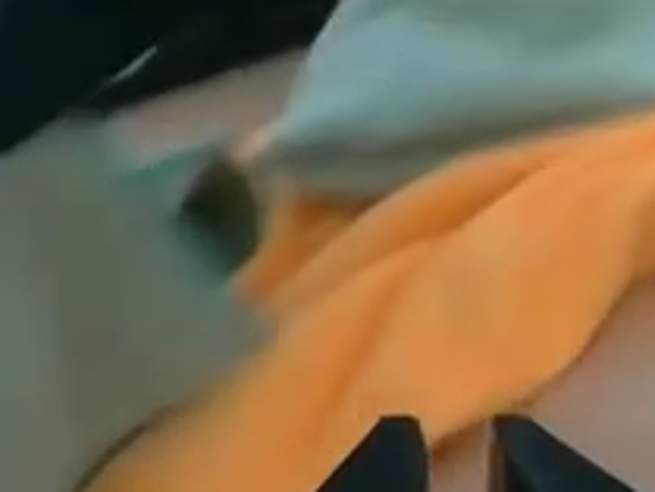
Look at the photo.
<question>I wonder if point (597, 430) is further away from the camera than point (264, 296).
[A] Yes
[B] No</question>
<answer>B</answer>
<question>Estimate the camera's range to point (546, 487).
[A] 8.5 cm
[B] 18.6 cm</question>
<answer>A</answer>
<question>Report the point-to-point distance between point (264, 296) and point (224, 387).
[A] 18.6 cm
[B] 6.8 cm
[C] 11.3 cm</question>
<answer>B</answer>
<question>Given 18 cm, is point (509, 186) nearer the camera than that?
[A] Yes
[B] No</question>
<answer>B</answer>
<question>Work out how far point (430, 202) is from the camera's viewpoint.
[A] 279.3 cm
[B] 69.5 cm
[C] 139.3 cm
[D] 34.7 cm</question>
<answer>D</answer>
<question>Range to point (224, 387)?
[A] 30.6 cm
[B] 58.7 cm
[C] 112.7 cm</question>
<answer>A</answer>
